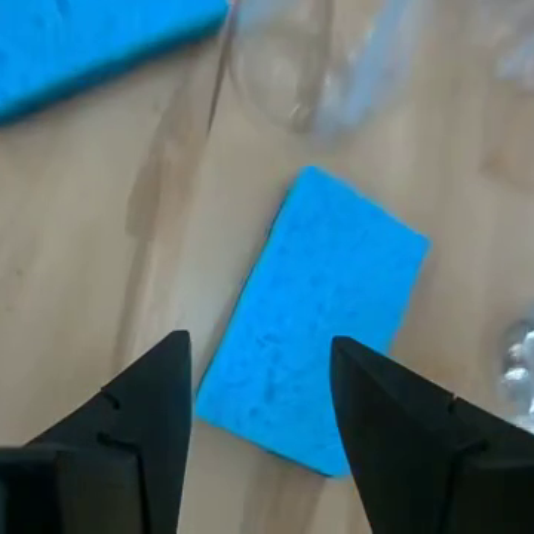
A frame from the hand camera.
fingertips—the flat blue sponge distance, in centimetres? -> 8.6 cm, roughly.
